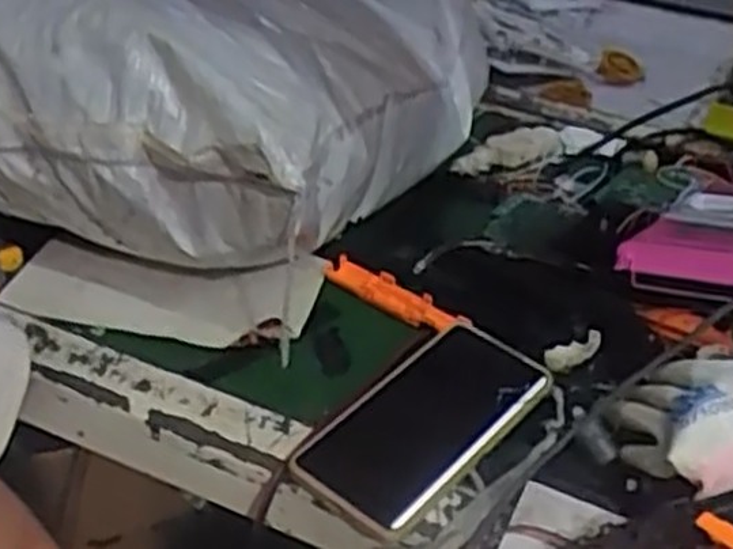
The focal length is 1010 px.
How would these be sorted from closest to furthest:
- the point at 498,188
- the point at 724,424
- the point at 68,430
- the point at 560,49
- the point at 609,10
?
the point at 724,424, the point at 68,430, the point at 498,188, the point at 560,49, the point at 609,10

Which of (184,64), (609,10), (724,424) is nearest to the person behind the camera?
(724,424)

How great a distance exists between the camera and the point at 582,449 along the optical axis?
1.934 ft

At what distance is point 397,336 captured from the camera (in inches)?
27.12

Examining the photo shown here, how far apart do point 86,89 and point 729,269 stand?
407 mm

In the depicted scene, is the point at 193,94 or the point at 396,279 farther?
the point at 396,279

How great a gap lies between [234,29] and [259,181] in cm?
13.4

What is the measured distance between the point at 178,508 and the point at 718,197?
24.57 inches

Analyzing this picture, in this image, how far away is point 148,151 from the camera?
586 mm

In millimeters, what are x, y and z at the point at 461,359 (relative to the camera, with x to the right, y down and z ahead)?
(60, 54, 642)

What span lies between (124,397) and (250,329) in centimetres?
10.0

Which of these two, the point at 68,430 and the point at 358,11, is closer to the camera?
the point at 68,430

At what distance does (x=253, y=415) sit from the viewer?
0.60 metres

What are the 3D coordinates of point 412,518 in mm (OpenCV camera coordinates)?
(25, 131, 543)

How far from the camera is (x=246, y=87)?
0.57 metres

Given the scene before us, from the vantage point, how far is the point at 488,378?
0.62 meters

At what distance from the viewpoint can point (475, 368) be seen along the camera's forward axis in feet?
2.08

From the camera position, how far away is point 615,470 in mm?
587

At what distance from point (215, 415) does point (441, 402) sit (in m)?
0.14

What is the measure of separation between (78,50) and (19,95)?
4.9cm

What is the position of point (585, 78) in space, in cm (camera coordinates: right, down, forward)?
(23.4, -21.0, 107.9)

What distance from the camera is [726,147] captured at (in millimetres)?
912
